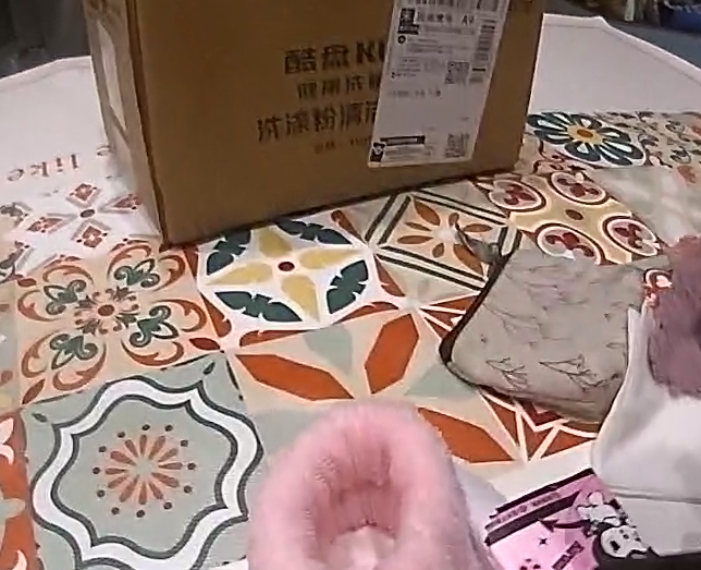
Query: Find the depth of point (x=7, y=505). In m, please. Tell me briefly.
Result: From the viewpoint of this photo, point (x=7, y=505) is 0.215 meters away.
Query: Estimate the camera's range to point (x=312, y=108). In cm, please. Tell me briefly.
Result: The camera is separated from point (x=312, y=108) by 32.8 centimeters.
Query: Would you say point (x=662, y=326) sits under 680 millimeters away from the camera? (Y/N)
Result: Y
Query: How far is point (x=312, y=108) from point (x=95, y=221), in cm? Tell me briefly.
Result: A string stretched from point (x=312, y=108) to point (x=95, y=221) would measure 14.0 centimeters.
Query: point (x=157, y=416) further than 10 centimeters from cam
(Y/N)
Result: Y
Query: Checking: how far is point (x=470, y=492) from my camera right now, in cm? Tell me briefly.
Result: Measured from the camera, point (x=470, y=492) is 21.5 centimeters away.
